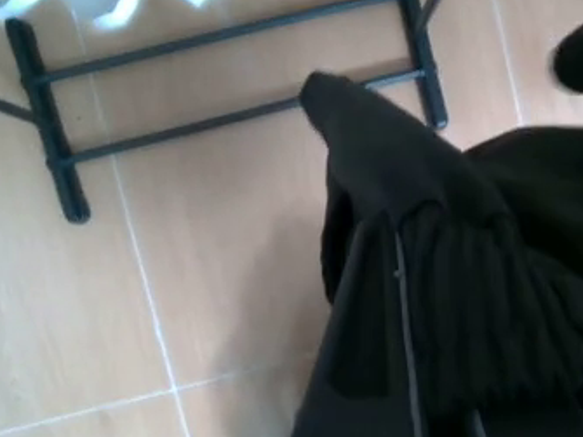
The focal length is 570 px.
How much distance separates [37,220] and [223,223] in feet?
1.216

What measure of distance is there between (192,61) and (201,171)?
0.733 feet

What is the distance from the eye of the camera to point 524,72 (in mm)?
1184

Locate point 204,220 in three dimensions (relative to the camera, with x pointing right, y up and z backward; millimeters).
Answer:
(-173, -5, -1225)

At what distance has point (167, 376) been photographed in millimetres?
1227

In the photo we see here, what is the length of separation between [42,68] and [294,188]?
554 mm

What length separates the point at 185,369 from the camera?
1226 mm

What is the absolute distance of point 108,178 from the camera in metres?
1.239

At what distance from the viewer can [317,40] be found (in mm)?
1212

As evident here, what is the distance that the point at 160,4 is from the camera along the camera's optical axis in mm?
1239

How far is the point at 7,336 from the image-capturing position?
1243 millimetres

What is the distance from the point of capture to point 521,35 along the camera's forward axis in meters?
1.186

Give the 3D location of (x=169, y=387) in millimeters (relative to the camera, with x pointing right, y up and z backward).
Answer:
(-249, -352, -1227)

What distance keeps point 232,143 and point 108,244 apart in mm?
325

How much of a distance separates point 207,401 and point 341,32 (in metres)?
0.817

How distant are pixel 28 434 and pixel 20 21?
829mm

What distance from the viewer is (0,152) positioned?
1.253 metres

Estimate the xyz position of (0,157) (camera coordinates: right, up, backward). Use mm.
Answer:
(-574, 120, -1252)
